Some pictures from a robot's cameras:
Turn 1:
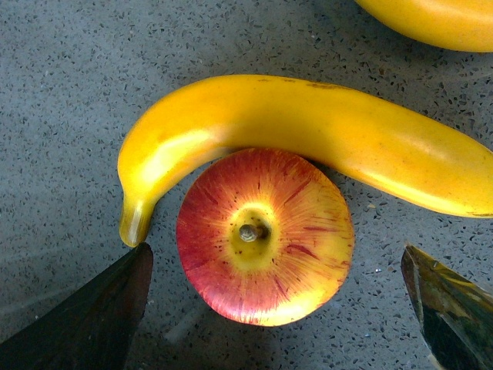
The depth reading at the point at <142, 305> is 9.3 centimetres.
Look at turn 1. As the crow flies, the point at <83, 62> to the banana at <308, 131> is 16.2 centimetres.
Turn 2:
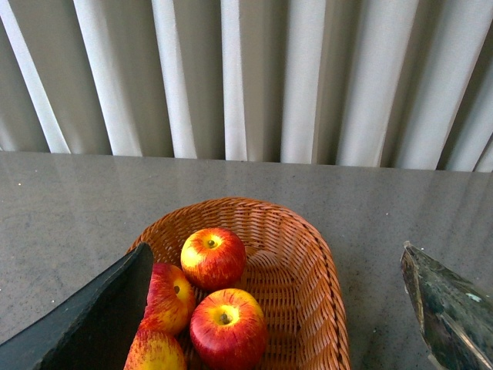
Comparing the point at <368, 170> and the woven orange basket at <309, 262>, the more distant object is the point at <368, 170>.
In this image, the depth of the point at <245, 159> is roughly 69.8 centimetres.
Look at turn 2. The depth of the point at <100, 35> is 55.5 centimetres.
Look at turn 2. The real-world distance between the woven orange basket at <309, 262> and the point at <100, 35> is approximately 53.5 centimetres.
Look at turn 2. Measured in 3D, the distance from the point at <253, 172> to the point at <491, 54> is 48.3 centimetres.
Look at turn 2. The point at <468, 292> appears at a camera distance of 7.4 centimetres.
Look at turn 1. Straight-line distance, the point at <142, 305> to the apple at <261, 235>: 4.5 centimetres.
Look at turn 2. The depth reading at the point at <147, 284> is 9.6 centimetres.
